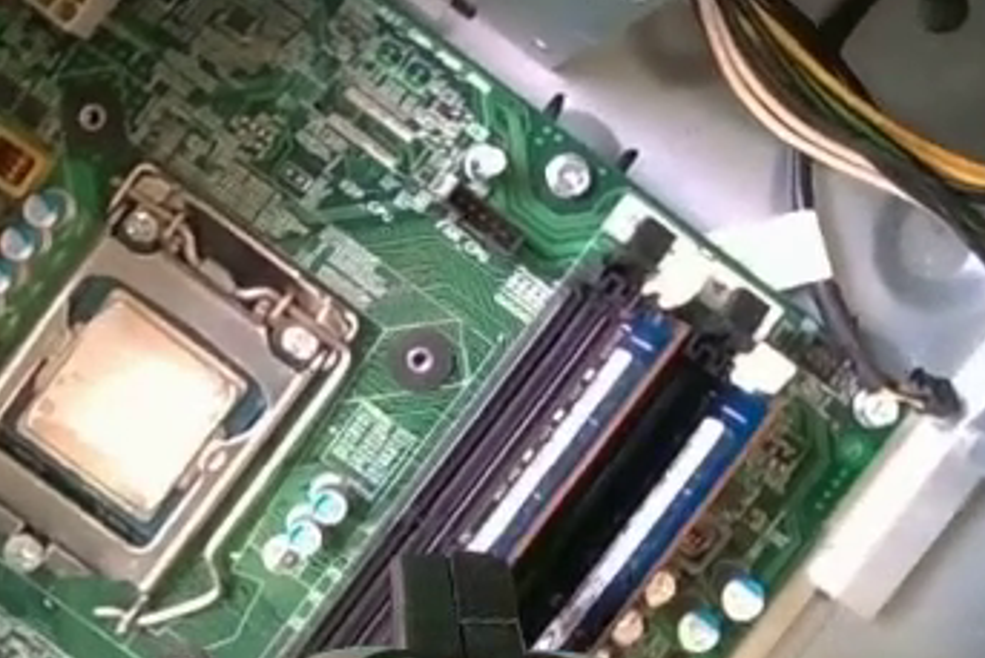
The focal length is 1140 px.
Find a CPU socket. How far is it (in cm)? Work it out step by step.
Pixel: (188, 357)
Endpoints: (55, 545), (259, 242)
Size in the image = sqrt((259 - 55)**2 + (545 - 242)**2) = 365 px
Actual size ~ 6.7 cm
Distance = focal length * actual size / size in the image = 1140 * 6.7 / 365 = 20.9 cm
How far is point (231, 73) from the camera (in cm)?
20.9
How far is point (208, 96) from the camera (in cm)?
20.9
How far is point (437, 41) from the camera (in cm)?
20.9
